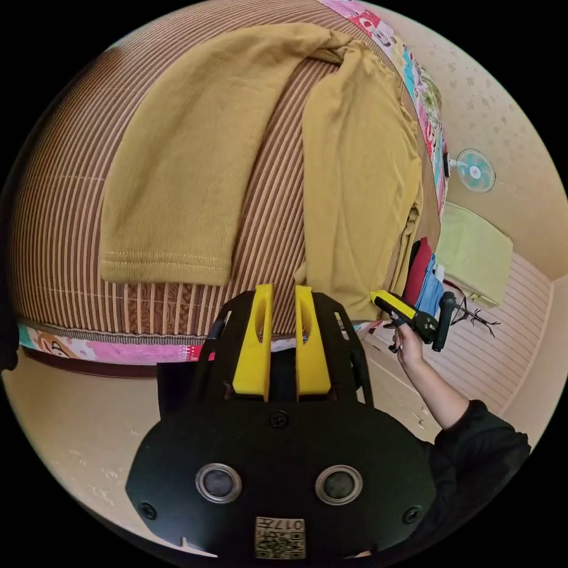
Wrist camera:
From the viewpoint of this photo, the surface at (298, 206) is 20 centimetres away.
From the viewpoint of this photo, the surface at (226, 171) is 14 centimetres away.
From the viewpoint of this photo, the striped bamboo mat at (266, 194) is 17 centimetres away.
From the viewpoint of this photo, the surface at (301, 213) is 21 centimetres away.
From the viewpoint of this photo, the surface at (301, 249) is 24 centimetres away.
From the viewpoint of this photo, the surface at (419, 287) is 60 centimetres away.
